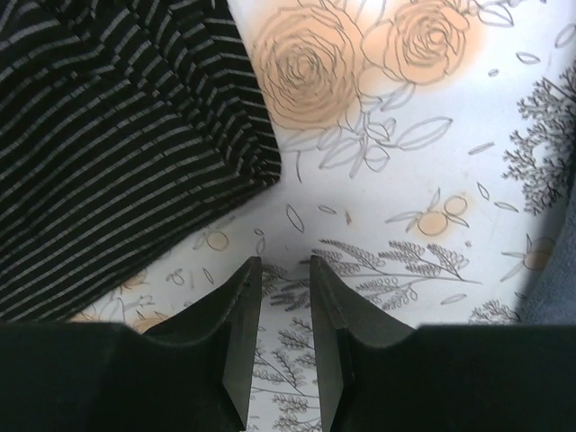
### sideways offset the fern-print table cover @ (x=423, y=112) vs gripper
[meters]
0.050 meters to the right

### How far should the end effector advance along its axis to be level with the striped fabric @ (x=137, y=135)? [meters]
0.026 meters

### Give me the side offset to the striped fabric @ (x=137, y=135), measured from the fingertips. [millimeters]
54 millimeters to the left

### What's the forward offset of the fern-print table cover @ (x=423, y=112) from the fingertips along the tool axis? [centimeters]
3.0 centimeters

